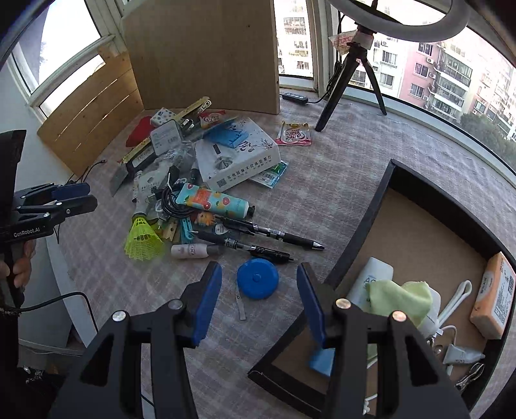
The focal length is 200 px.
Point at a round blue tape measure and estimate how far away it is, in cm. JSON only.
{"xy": [257, 275], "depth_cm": 22.4}
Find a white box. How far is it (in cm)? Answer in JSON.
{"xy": [223, 166], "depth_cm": 27.5}
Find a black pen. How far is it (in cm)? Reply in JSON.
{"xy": [276, 256], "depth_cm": 23.5}
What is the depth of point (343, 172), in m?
0.286
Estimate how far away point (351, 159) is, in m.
0.297
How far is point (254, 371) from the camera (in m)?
0.143
